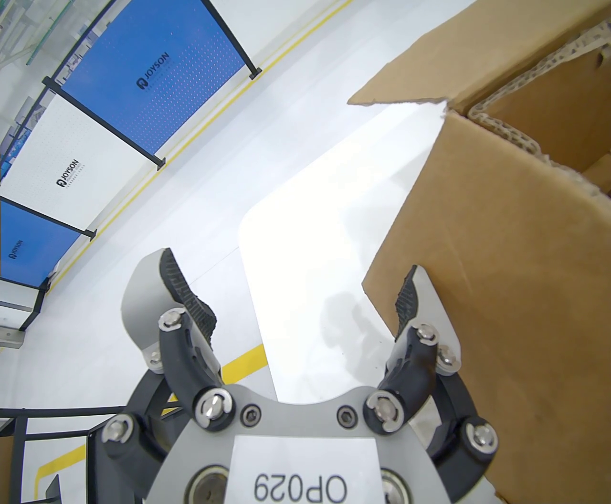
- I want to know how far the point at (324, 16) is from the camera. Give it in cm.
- 194.9 centimeters
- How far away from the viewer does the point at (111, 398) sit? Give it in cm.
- 152.8 centimeters
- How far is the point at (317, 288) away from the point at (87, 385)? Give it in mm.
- 2318 millimeters
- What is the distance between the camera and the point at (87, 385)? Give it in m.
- 1.717 meters
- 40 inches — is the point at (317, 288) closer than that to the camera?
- yes
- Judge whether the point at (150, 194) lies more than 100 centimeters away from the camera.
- yes
